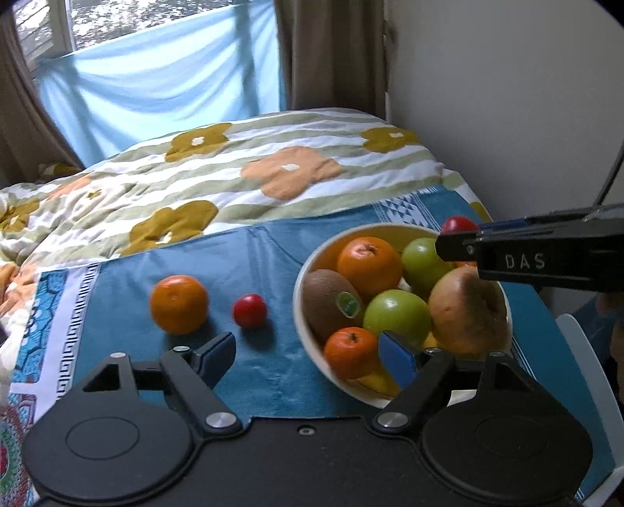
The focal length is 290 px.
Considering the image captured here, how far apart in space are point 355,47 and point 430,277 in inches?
53.62

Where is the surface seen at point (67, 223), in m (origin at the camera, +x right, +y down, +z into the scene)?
(-0.822, -0.162, 0.736)

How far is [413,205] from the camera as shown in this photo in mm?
374

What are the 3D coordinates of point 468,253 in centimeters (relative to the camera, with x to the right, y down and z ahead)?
(8.1, -0.8, 13.1)

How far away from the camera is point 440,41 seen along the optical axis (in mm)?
735

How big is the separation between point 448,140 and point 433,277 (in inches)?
37.91

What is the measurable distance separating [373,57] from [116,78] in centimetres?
128.6

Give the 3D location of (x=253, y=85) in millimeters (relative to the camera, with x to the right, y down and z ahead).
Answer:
(-277, -962, 1273)

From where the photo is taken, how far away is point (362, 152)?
875 mm

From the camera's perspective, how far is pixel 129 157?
3.229 ft

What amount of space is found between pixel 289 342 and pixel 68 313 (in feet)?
0.963

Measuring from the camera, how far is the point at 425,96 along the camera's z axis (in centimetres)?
96.5

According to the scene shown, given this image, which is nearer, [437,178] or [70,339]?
[70,339]

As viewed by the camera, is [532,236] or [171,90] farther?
[171,90]

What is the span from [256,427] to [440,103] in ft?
3.950

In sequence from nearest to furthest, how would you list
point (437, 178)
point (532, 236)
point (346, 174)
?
1. point (532, 236)
2. point (437, 178)
3. point (346, 174)

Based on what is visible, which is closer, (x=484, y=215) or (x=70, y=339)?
(x=70, y=339)

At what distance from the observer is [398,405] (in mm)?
68

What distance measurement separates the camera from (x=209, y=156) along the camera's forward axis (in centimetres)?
91.0

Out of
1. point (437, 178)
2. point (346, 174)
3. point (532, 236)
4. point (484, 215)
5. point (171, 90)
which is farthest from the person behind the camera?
point (171, 90)

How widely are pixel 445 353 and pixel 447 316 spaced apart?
0.113 m

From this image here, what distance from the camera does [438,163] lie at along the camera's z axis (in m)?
0.763

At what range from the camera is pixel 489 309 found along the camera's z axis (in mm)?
189
